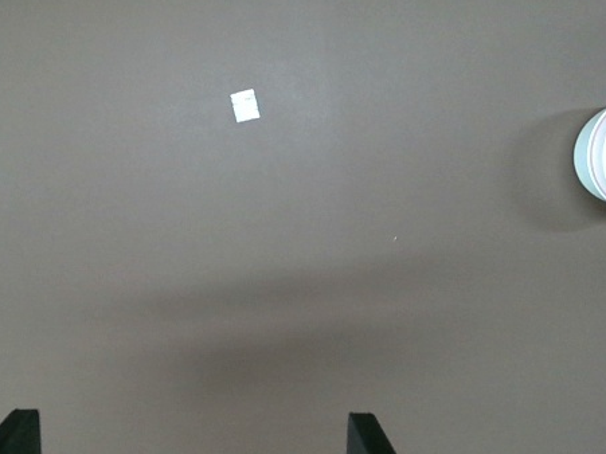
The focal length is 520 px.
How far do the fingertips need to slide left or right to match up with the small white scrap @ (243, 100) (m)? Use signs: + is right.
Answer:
0.025
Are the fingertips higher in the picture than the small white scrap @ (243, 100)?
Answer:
no
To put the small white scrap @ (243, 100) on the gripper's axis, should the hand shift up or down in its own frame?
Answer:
up
